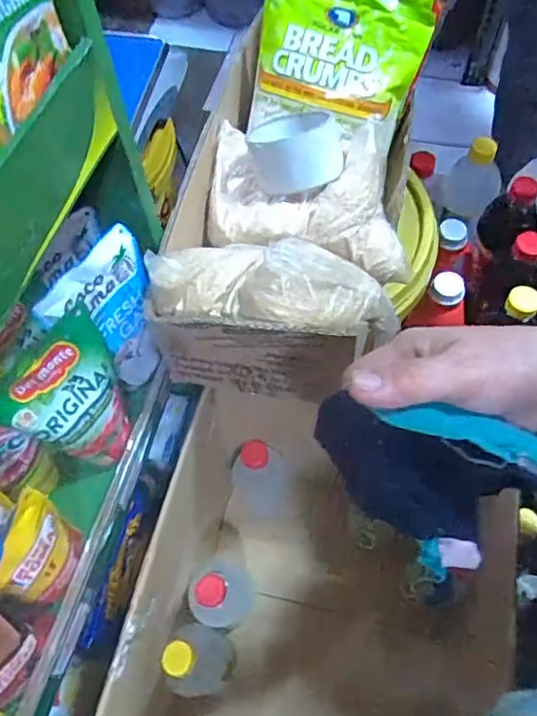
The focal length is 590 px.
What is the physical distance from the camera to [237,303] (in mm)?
454

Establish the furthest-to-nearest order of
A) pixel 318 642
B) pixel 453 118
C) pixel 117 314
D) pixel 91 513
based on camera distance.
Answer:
pixel 453 118
pixel 318 642
pixel 91 513
pixel 117 314

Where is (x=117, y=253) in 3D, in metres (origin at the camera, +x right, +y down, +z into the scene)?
(-0.116, -0.082, 0.454)

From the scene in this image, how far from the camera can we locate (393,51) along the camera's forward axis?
51.7 centimetres

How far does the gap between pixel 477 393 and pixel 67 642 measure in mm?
376

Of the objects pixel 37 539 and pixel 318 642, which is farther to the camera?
pixel 318 642

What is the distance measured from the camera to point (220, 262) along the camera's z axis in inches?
18.71

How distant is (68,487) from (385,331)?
0.307m

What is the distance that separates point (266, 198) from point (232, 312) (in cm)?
12.6

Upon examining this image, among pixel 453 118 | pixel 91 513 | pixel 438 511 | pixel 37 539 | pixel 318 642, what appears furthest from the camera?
pixel 453 118

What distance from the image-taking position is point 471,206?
0.792 meters

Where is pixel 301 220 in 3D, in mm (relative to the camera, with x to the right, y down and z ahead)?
(30, -121, 500)

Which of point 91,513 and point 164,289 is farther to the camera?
point 91,513

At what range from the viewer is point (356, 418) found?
10.96 inches

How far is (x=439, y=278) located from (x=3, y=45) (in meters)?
0.510

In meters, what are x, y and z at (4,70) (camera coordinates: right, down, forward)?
(-0.126, -0.139, 0.277)

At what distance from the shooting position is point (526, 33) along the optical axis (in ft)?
2.174

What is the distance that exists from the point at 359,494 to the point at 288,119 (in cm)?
38.2

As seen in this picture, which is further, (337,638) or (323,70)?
(337,638)

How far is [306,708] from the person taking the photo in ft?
2.283

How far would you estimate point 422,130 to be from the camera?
3.645 ft

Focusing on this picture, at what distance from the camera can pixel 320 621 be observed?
73.4 cm
